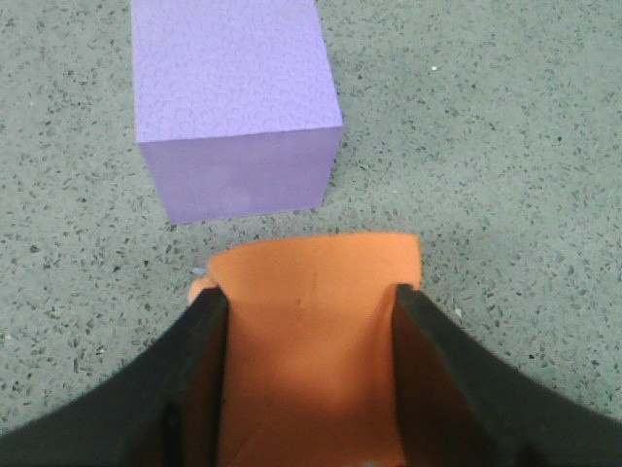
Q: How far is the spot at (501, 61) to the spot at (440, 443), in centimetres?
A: Around 20.8 centimetres, point to point.
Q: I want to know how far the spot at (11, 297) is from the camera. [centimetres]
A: The spot at (11, 297) sits about 17.2 centimetres away.
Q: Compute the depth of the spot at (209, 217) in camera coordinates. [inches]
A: Somewhere near 7.4 inches.
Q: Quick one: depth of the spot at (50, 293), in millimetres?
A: Close to 173 millimetres.
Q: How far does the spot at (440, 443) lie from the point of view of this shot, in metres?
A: 0.085 metres.
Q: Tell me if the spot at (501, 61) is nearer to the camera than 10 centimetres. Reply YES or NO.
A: NO
